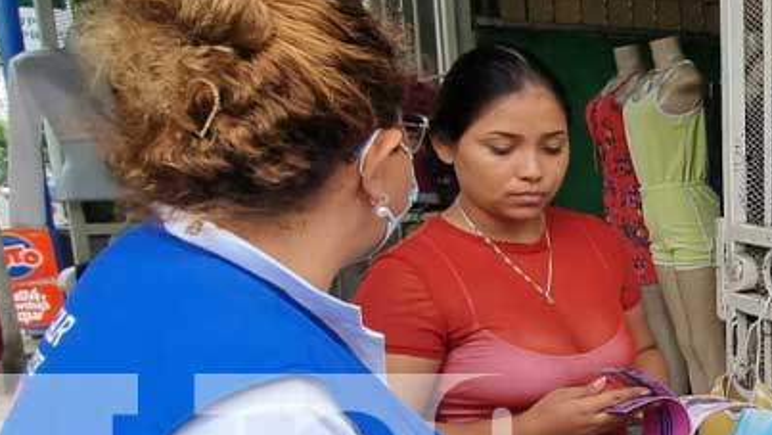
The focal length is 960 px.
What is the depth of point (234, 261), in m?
0.833
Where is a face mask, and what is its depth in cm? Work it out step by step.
Position in the image: (384, 206)
Opposite edges: (378, 133), (393, 236)
Size in the image = √((393 − 378)² + (236 − 133)²) = 104 px
Physical size ≈ 10.8 cm
Distance from the camera = focal length × physical size ÷ size in the image = 960 × 10.8 ÷ 104 = 99.7 cm
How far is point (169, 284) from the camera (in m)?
0.798
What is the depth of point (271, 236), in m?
0.878
